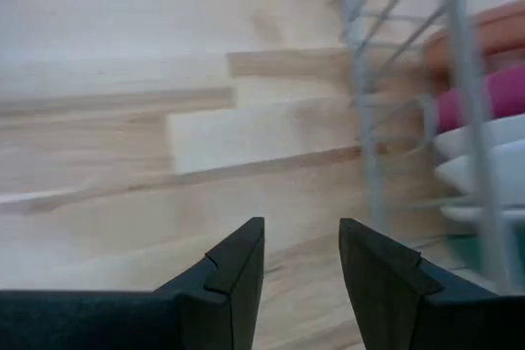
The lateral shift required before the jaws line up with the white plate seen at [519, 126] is 0.117 m right.
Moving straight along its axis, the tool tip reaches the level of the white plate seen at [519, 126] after 0.063 m.
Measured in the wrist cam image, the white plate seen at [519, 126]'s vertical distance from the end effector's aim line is 0.026 m up.
